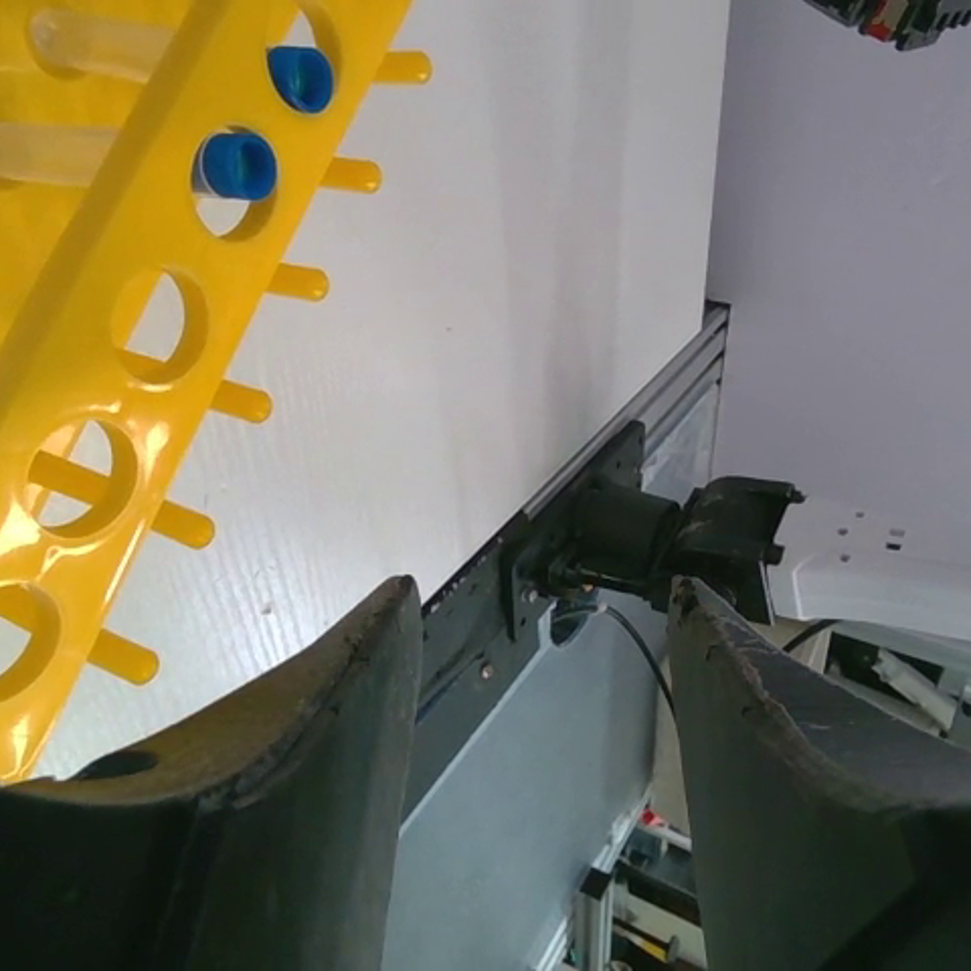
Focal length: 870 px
1. Is the blue lid located at (235, 170) less than 200 millimeters away from the gripper tips or not?
yep
